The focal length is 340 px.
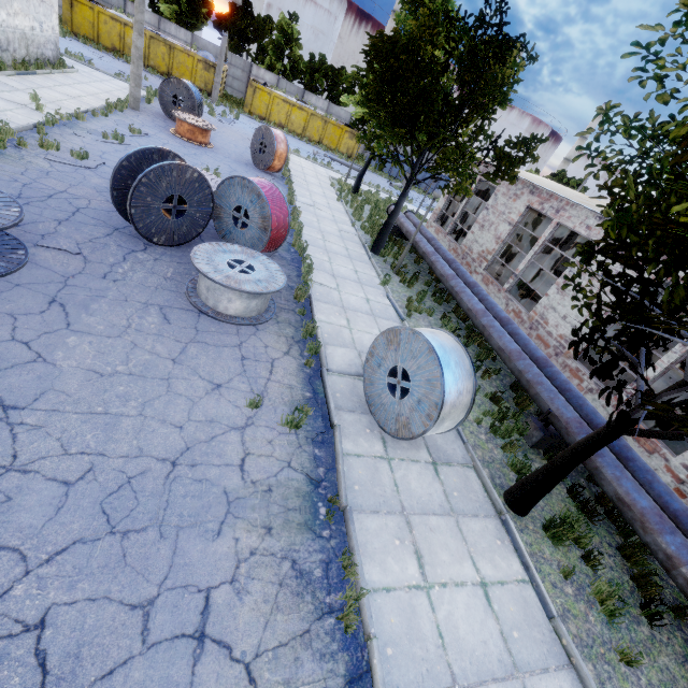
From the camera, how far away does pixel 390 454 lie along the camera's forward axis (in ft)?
20.8

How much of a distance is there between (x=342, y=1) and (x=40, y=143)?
70032 mm

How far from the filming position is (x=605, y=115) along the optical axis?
4395 mm

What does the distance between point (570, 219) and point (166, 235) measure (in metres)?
13.2

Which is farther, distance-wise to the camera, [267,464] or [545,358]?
[545,358]

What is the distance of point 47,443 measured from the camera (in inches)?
166

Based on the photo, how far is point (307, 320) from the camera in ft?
26.6

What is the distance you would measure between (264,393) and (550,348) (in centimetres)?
1041

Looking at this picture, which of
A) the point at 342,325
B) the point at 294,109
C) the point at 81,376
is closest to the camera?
the point at 81,376

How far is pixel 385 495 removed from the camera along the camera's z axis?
5602mm

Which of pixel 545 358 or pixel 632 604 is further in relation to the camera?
pixel 545 358

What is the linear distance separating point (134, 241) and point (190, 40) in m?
38.9

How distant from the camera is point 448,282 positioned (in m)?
12.6

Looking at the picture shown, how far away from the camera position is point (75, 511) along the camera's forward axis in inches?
150

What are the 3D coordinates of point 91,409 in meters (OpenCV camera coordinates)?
(-3.49, 0.90, 4.77)

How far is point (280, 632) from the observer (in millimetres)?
3701

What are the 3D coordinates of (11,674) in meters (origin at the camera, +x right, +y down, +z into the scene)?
(-2.71, 2.70, 2.81)

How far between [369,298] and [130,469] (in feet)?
27.4

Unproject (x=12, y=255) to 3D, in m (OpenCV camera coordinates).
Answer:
(-6.11, -1.63, 6.34)

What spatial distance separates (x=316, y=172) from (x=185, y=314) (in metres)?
20.5

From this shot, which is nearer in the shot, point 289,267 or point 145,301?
point 145,301

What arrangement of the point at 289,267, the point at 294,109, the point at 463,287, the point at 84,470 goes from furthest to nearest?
the point at 294,109 → the point at 463,287 → the point at 289,267 → the point at 84,470

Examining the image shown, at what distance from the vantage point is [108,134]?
1284 cm
